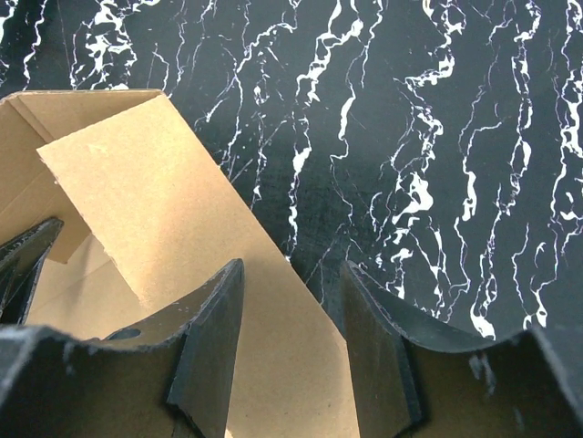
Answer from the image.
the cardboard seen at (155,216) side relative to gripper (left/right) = left
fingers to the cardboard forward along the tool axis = 0.018 metres
